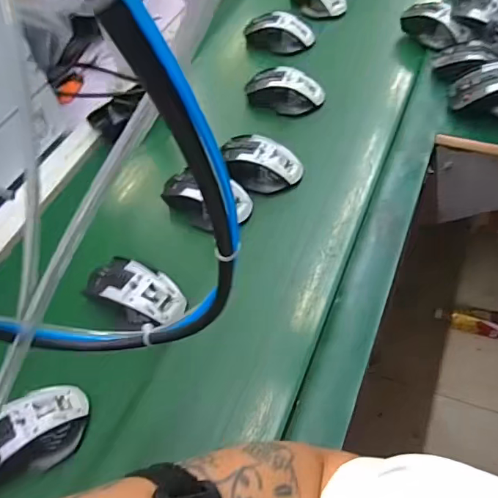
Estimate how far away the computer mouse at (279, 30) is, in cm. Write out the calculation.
Edges: (243, 35), (315, 35)
Real size ≈ 11.8 cm
Size in the image = 315 − 243 = 72 px
Focal length ≈ 450 px
Depth = focal length × real size / size in the image = 450 × 11.8 / 72 = 73.8 cm
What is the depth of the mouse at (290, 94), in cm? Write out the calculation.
Edges: (248, 81), (324, 102)
Real size ≈ 11.6 cm
Size in the image = √((324 − 248)² + (102 − 81)²) = 79 px
Depth = focal length × real size / size in the image = 450 × 11.6 / 79 = 66.1 cm
